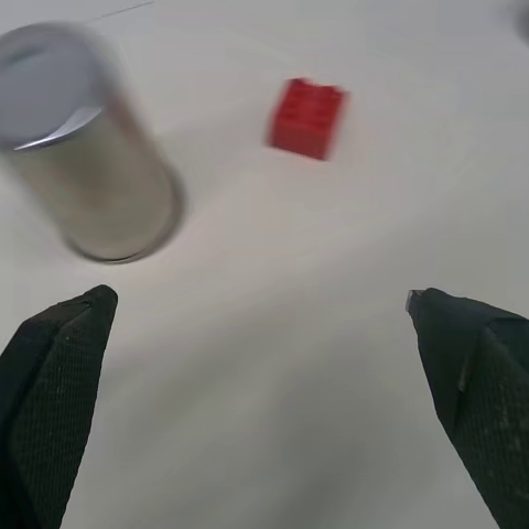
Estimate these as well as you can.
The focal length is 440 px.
- how wide the block is?
- 3.1 cm
- What is the distance between the camera and the block?
- 21.2 cm
